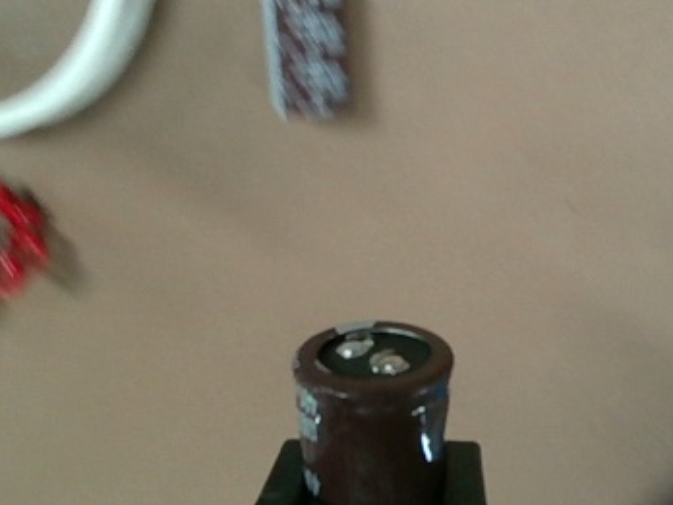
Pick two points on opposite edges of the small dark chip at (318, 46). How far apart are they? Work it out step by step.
Physical size ≈ 2.8 cm
Endpoints: (267, 52), (348, 44)
Apparent size = √((348 − 267)² + (52 − 44)²) = 81 px
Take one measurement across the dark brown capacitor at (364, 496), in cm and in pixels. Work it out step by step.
Physical size ≈ 2.5 cm
Endpoints: (312, 496), (443, 496)
Apparent size = 443 − 312 = 131 px
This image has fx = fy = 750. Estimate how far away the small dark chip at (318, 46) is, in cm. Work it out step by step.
Depth = focal length × physical size ÷ apparent size = 750 × 2.8 ÷ 81 = 25.9 cm
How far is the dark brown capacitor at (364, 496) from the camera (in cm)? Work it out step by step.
Depth = focal length × physical size ÷ apparent size = 750 × 2.5 ÷ 131 = 14.3 cm
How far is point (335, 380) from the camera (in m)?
0.132
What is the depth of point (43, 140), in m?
0.315
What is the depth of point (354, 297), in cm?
31.5
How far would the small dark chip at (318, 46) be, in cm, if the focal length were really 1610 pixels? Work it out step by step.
Depth = focal length × physical size ÷ apparent size = 1610 × 2.8 ÷ 81 = 55.7 cm
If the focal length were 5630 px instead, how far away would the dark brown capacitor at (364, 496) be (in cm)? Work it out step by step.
Depth = focal length × physical size ÷ apparent size = 5630 × 2.5 ÷ 131 = 107.4 cm
